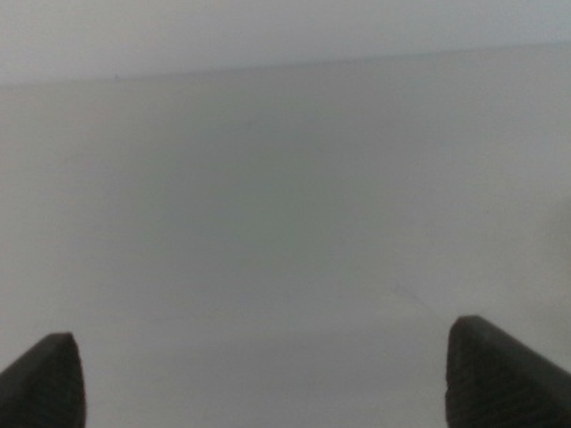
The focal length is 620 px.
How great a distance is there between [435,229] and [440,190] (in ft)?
0.156

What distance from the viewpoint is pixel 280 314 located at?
0.334 metres

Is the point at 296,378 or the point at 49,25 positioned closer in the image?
the point at 296,378

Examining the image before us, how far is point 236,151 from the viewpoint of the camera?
484 millimetres

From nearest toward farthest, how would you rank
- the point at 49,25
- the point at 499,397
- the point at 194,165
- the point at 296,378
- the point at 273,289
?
the point at 499,397 → the point at 296,378 → the point at 273,289 → the point at 194,165 → the point at 49,25

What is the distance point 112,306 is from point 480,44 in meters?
0.490

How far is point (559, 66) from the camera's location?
621mm

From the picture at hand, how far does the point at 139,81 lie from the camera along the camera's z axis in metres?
0.611

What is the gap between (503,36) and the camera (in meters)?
0.654

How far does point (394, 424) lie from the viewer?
27.5 centimetres

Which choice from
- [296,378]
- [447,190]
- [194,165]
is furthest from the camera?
[194,165]

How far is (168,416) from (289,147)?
10.22 inches

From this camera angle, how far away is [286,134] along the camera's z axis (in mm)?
506

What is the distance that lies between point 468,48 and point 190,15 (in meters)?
0.290

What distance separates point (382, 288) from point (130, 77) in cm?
38.2

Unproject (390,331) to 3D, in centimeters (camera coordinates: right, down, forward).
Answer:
(5.4, 6.1, 32.2)

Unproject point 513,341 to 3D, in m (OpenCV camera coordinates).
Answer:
(0.037, 0.021, 0.104)

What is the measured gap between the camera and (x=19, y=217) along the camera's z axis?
415 mm

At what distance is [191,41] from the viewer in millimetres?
604

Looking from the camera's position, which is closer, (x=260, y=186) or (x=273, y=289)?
(x=273, y=289)

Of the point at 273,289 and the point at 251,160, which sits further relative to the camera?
the point at 251,160

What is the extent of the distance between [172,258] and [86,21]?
1.031 ft

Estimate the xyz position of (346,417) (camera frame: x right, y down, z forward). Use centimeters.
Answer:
(2.7, 9.1, 27.8)
